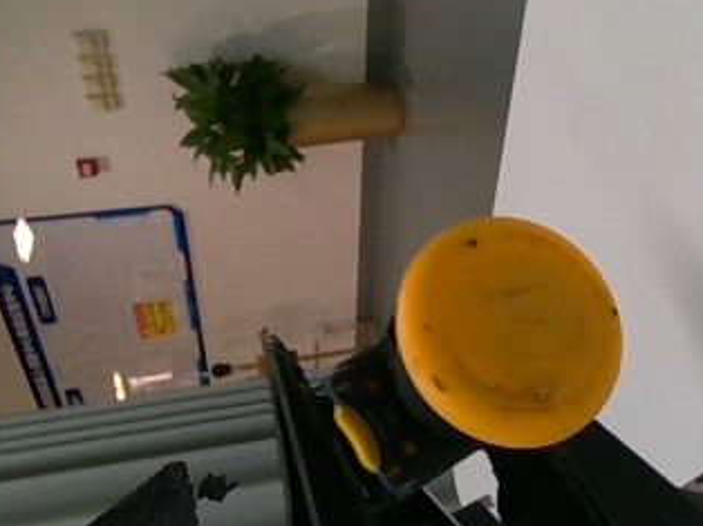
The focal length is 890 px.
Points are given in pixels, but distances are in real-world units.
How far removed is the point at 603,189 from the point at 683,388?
0.359ft

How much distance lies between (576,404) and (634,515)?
7.0 centimetres

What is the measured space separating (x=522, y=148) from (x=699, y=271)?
0.20 m

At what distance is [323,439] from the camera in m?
0.18

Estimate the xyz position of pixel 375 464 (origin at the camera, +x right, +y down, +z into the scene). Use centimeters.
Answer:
(0.5, 3.8, 16.6)

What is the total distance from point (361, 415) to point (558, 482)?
0.189ft

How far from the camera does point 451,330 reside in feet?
0.44

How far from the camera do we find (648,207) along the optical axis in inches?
15.25

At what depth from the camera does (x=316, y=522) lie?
0.585ft

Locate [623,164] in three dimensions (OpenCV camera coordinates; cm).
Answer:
(12.7, -4.6, 40.5)

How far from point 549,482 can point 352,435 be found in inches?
2.30

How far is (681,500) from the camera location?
19.3cm

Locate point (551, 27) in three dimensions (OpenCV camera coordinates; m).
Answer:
(0.107, -0.125, 0.469)

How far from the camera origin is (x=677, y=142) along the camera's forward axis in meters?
0.35

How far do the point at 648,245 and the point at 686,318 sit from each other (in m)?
0.04

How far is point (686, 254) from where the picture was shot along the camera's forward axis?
358 millimetres

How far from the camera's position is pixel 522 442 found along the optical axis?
13.3cm

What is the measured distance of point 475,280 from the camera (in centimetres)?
13.9
